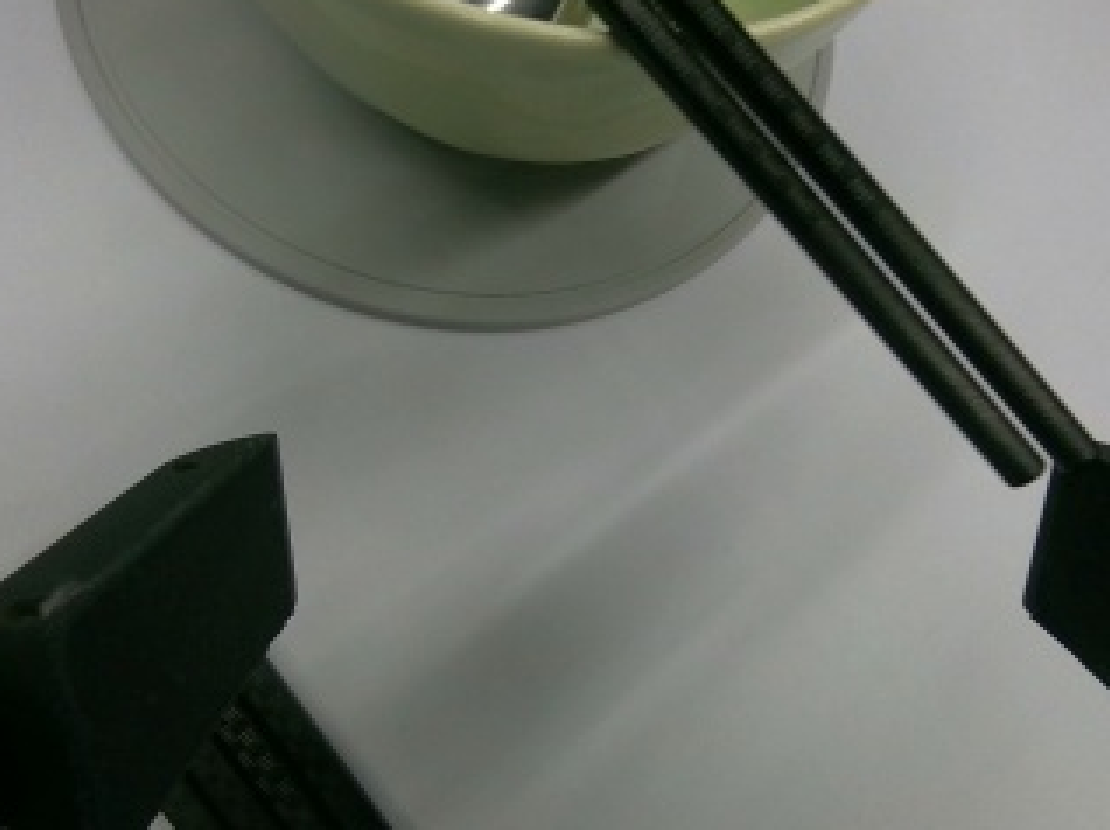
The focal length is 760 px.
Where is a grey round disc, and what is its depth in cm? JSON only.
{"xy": [435, 236], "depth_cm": 14.4}
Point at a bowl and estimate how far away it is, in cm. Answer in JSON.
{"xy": [523, 89], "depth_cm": 9.6}
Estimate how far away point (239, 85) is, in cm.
14.3
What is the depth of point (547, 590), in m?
0.139
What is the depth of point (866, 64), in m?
0.179
